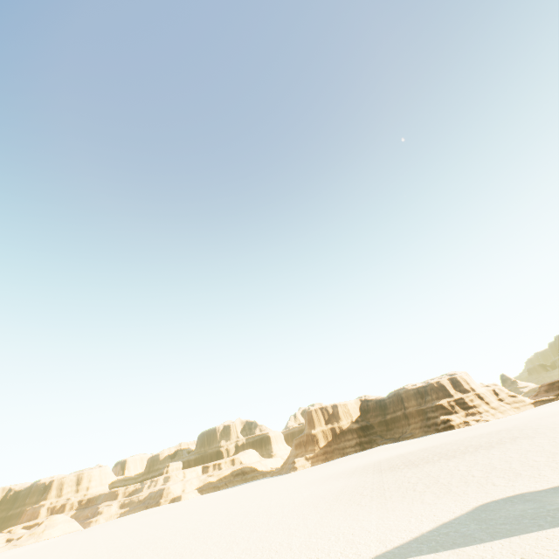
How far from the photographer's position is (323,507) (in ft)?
66.4

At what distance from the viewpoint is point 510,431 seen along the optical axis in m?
37.1

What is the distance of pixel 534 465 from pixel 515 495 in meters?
6.20

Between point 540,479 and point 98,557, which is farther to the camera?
point 98,557

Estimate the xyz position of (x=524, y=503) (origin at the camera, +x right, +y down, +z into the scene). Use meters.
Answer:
(9.46, 8.65, 10.79)

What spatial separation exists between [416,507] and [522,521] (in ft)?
19.7

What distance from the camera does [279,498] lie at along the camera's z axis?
1275 inches

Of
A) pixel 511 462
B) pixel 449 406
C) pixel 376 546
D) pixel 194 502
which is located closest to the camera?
pixel 376 546

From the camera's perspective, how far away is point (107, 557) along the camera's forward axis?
944 inches

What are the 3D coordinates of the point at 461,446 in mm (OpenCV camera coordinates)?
(22418, 20590, 34406)

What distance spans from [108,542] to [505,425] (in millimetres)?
60876

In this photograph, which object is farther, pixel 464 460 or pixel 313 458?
pixel 313 458

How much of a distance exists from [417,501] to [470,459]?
491 inches

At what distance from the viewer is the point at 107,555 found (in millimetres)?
25344

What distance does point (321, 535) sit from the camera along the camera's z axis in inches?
539

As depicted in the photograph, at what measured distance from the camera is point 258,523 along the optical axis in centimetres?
2092

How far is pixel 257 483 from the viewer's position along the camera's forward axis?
2913 inches

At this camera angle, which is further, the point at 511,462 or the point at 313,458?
the point at 313,458

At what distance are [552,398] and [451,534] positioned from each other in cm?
9250

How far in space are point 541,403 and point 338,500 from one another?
83.7m

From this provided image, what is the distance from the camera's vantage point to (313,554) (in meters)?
11.5

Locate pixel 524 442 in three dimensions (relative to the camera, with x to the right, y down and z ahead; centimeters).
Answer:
(2189, 1455, 2497)

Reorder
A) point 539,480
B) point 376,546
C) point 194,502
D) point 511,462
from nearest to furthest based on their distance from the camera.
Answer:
point 376,546 → point 539,480 → point 511,462 → point 194,502
